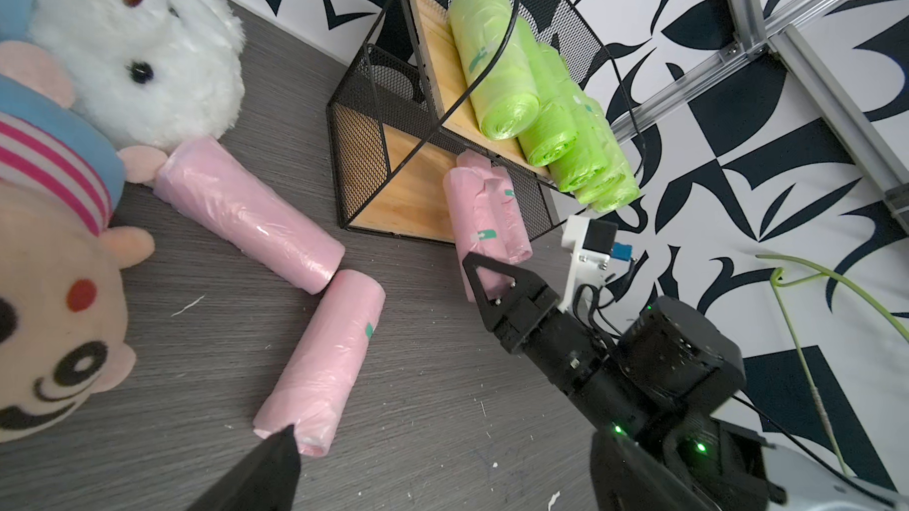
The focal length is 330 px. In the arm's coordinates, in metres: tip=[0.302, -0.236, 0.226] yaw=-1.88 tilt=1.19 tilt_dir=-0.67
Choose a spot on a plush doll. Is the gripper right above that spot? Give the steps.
Plush doll: at (65, 329)
Where the gripper would land: (234, 481)
Error right in the image ≈ -0.103 m
Error up in the image ≈ 0.047 m
Image right, in the arm's axes = (cos(yaw), sin(yaw)) = (cos(-1.88), sin(-1.88)) = (-0.304, -0.953)
Image up, in the arm's axes = (-sin(yaw), cos(yaw)) = (0.953, -0.304)
Move = error right × image right + error up × image up = -0.103 × (-0.304, -0.953) + 0.047 × (0.953, -0.304) = (0.076, 0.084) m
Target = tip + move = (0.302, -0.236) + (0.076, 0.084) = (0.378, -0.152) m
Distance to move = √(0.076² + 0.084²) = 0.113 m
Lined up (within 0.02 m)? 0.113 ≥ 0.02, so no
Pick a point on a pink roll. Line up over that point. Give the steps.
Pink roll: at (205, 183)
Where the gripper would land: (234, 481)
Error right in the image ≈ -0.084 m
Error up in the image ≈ 0.165 m
Image right, in the arm's axes = (cos(yaw), sin(yaw)) = (cos(-1.88), sin(-1.88)) = (-0.304, -0.953)
Image up, in the arm's axes = (-sin(yaw), cos(yaw)) = (0.953, -0.304)
Move = error right × image right + error up × image up = -0.084 × (-0.304, -0.953) + 0.165 × (0.953, -0.304) = (0.183, 0.030) m
Target = tip + move = (0.302, -0.236) + (0.183, 0.030) = (0.485, -0.206) m
Distance to move = √(0.183² + 0.030²) = 0.185 m
Lined up before the move (within 0.02 m)? 0.185 ≥ 0.02, so no
